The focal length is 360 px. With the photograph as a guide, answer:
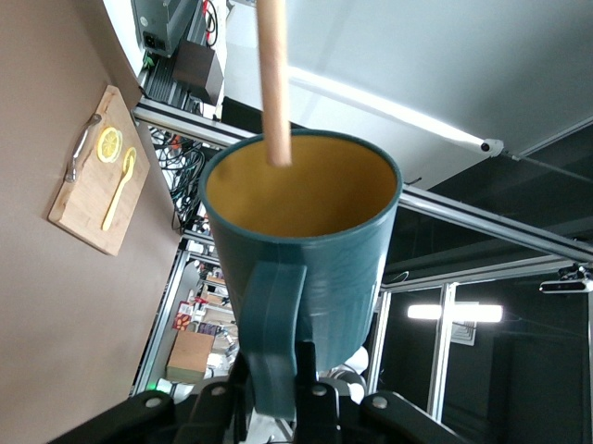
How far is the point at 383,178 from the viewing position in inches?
6.16

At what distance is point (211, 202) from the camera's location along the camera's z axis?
0.462 ft

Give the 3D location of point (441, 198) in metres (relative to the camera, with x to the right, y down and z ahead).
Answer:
(0.343, -0.066, 0.863)

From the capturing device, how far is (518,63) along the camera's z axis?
259.0 centimetres

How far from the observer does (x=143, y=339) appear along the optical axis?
1.625 metres

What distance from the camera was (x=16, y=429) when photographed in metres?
0.618

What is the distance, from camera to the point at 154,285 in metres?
1.507

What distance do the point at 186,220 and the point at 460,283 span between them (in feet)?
4.325

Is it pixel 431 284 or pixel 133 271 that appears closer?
pixel 133 271

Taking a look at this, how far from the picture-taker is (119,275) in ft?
3.169

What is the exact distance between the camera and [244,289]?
0.137 metres

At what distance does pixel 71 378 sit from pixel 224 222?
921 millimetres

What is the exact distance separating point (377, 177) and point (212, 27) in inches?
39.32

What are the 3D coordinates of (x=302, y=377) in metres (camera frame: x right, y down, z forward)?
(0.001, 0.054, 0.128)

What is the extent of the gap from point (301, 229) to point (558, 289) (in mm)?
994

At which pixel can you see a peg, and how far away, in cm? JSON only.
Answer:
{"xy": [273, 82], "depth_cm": 12.6}

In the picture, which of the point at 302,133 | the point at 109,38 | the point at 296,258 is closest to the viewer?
the point at 296,258

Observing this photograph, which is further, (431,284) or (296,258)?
(431,284)
